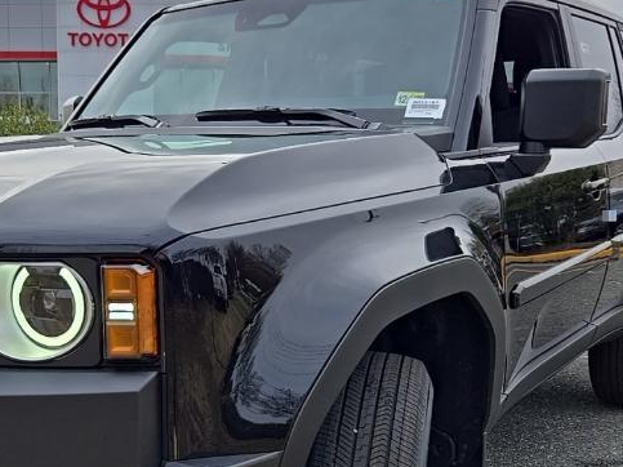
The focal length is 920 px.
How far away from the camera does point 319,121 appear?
2.65 m

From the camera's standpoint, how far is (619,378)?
4.39 metres

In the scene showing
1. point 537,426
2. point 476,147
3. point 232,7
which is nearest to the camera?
point 476,147

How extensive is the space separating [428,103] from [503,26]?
0.50 meters

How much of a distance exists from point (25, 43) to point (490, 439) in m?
34.1

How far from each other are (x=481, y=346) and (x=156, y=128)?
1169 millimetres

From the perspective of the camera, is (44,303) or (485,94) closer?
(44,303)

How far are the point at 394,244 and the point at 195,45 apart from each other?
1.50 m

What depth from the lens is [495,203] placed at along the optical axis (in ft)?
8.59

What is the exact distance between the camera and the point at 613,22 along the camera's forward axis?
4272 millimetres

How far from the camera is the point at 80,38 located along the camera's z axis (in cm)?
2422

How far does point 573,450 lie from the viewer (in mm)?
3934

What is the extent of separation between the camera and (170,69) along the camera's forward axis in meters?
3.27

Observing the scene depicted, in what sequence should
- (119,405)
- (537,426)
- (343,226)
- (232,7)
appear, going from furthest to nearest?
(537,426)
(232,7)
(343,226)
(119,405)

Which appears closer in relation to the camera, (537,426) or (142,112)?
(142,112)

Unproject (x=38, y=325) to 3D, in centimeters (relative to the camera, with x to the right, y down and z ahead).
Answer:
(-49, 16, 159)

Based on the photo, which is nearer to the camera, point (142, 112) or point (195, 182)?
point (195, 182)

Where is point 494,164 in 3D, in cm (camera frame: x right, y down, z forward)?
(51, -19, 267)

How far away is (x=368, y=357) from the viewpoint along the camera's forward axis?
207cm

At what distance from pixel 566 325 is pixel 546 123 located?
39.9 inches

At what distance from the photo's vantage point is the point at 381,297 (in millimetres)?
1932

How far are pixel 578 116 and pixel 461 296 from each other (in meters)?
0.56

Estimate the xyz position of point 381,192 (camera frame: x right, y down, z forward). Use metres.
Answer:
(0.16, -0.09, 2.15)
